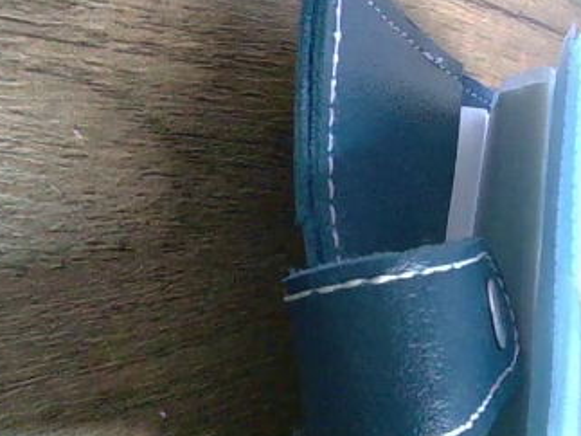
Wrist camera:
Estimate the distance between the camera and the surface at (47, 145).
Answer: ~3.1 inches
How far away from the viewer does the surface at (315, 431) sit?
Answer: ~3.0 inches
Does the gap between the lens and the surface at (461, 256) exceed 2 inches?
Answer: Yes
